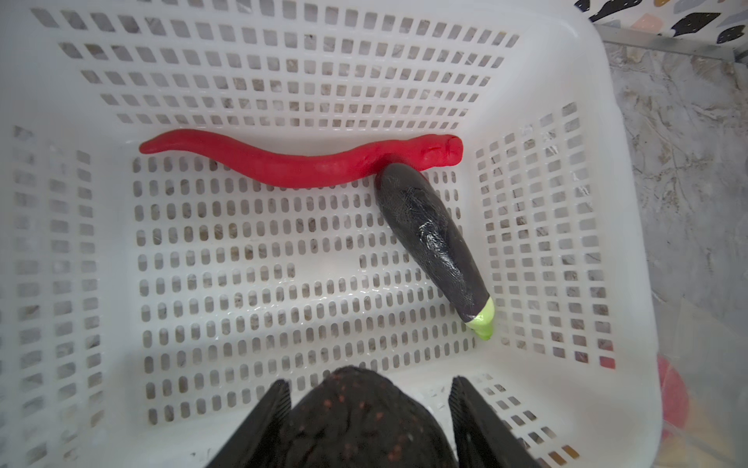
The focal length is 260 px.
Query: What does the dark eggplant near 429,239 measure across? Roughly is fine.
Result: Looks like 4 cm.
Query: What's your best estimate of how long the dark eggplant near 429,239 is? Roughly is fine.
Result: Estimated 15 cm.
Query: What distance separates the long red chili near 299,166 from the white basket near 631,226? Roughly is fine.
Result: I'd say 22 cm.
